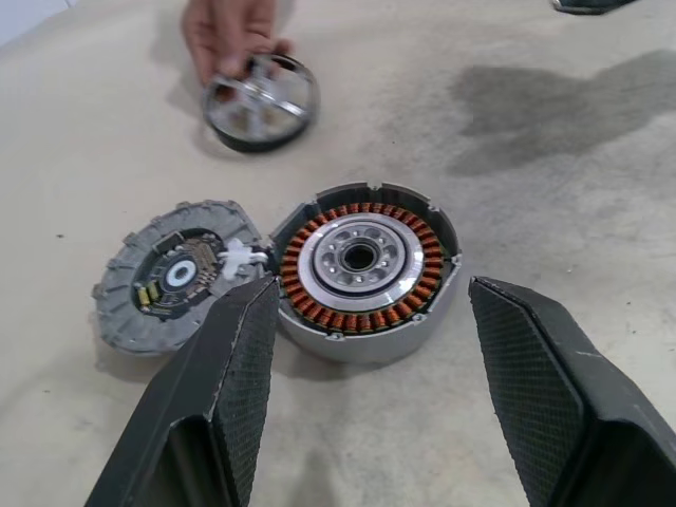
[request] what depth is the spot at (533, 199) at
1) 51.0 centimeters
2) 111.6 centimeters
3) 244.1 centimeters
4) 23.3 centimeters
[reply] 4
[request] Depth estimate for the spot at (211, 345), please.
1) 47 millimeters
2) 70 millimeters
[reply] 2
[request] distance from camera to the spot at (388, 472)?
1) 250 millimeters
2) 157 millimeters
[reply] 2
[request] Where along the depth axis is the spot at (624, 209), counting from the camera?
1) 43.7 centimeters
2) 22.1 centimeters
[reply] 2
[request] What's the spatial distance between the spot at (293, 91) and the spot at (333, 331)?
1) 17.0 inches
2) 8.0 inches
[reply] 2
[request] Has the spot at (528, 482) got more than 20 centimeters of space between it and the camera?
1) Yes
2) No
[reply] 2
